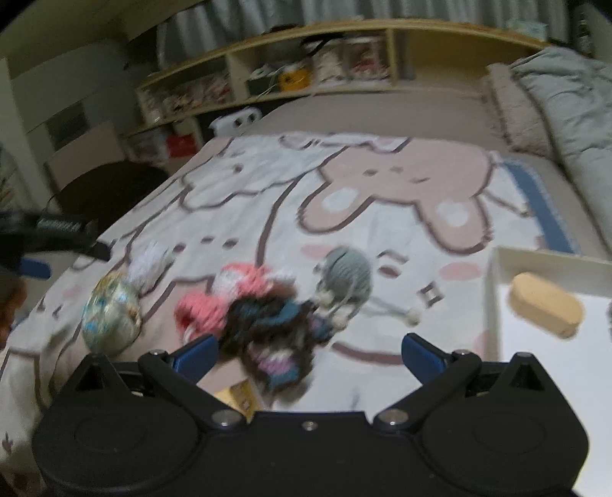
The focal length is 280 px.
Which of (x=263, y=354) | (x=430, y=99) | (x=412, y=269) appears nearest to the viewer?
(x=263, y=354)

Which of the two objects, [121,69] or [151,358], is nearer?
[151,358]

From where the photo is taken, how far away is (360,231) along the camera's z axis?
1.200 ft

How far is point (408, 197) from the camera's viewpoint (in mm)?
406

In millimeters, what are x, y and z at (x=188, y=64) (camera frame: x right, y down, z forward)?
(-609, -987, 1037)

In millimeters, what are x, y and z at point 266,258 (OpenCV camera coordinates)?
(-57, -10, 349)

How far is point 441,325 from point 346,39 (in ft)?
3.804

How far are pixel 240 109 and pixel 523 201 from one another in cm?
122.3

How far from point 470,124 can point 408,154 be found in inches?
14.63

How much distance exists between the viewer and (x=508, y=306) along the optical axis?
0.797ft

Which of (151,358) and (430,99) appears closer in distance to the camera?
(151,358)

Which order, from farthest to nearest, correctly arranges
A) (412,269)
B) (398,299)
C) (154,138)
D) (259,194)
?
(154,138), (259,194), (412,269), (398,299)

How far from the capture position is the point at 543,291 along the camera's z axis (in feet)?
0.716

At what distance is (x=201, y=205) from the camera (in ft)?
1.536

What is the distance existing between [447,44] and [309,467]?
1.422 metres

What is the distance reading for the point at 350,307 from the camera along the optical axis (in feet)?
0.931

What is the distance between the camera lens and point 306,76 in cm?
105.0

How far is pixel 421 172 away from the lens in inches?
17.85

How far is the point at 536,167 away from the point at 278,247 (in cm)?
61.2

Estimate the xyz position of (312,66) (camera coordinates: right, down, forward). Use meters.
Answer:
(-0.003, -0.855, 1.003)

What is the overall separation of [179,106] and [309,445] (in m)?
1.754

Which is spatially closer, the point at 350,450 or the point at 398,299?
the point at 350,450

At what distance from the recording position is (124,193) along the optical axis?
988 mm
